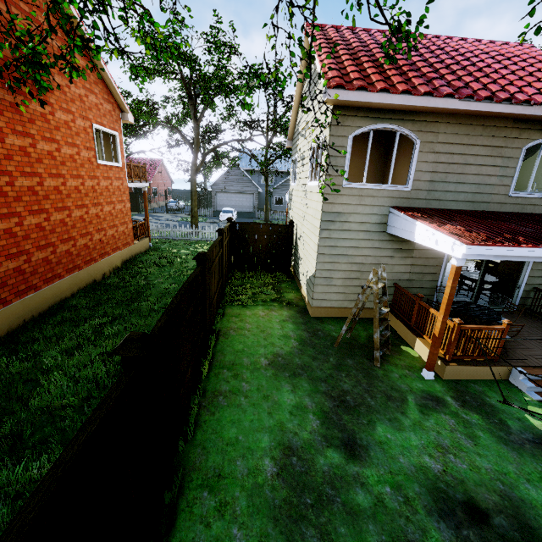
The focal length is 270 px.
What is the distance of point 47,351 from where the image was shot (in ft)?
19.8

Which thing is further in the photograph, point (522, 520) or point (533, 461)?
point (533, 461)

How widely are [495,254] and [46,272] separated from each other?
37.1ft

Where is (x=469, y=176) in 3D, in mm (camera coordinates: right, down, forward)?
(5702, -2711, 7781)

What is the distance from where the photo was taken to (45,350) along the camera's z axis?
6.28 metres

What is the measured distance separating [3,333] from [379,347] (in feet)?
30.3

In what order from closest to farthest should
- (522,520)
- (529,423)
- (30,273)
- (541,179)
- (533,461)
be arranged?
(522,520) → (533,461) → (529,423) → (30,273) → (541,179)

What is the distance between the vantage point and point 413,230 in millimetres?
6727

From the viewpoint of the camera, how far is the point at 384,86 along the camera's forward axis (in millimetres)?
6480

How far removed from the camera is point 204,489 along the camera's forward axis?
3.71m

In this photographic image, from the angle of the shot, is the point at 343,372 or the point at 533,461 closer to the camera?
the point at 533,461

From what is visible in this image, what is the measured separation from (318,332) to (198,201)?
105 feet

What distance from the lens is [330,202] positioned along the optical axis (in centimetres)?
779

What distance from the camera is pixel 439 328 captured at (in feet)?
19.0

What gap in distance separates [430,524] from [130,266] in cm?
1275

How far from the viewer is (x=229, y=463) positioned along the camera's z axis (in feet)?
13.3

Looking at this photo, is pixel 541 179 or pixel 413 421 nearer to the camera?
pixel 413 421

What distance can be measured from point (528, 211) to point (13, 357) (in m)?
14.1

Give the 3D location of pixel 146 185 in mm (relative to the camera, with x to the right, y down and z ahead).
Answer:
(-7153, -4956, 15625)

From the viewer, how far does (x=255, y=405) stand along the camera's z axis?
5172 mm

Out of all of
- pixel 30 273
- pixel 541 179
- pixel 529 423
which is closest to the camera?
pixel 529 423

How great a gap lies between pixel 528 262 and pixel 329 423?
871 centimetres

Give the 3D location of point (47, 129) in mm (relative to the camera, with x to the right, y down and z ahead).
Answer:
(-6545, -4145, 7918)
